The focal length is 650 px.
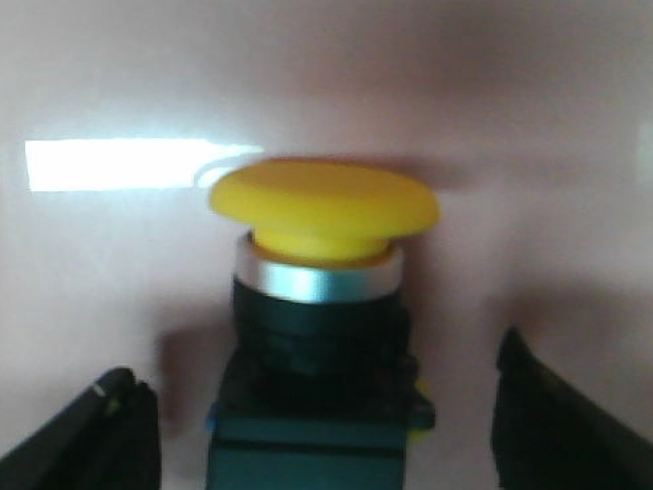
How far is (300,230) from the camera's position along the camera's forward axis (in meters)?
0.100

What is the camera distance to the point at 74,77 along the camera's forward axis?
0.125m

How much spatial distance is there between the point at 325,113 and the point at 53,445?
0.249 ft

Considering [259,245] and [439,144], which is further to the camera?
[439,144]

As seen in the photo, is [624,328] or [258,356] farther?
[624,328]

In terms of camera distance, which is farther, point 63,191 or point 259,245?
point 63,191

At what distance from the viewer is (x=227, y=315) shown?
135 mm

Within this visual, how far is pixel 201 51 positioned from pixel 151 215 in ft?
0.111

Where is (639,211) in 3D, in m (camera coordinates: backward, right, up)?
(-0.133, 0.062, 0.007)

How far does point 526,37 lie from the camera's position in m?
0.127

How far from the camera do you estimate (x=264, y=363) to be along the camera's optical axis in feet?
0.355

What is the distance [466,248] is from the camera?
0.438 ft

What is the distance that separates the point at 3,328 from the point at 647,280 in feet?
0.433

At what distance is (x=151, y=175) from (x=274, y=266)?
4.2 centimetres

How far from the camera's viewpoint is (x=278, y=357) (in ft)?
0.349

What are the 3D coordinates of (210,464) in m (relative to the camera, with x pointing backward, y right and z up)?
(-0.107, -0.019, -0.036)

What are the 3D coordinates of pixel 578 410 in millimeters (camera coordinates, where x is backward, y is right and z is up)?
(-93, 35, -23)

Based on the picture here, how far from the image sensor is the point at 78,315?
0.440 feet

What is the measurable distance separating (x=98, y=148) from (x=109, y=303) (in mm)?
32

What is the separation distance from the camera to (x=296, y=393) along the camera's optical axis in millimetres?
108
